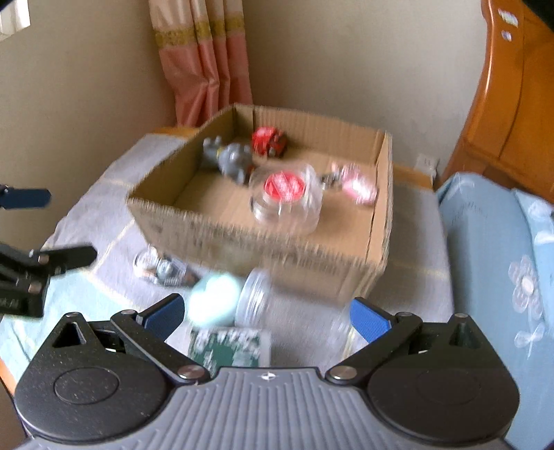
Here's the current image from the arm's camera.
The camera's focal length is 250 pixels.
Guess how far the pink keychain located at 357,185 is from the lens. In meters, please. About 0.300 m
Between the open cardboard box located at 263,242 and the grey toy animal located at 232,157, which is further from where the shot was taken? The grey toy animal
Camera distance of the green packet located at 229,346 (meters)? About 0.183 m
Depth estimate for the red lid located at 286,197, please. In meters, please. About 0.259 m
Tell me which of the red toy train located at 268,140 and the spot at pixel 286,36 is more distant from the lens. The spot at pixel 286,36
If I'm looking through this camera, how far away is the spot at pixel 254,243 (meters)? About 0.207 m
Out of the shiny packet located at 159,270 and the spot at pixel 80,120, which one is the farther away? The spot at pixel 80,120
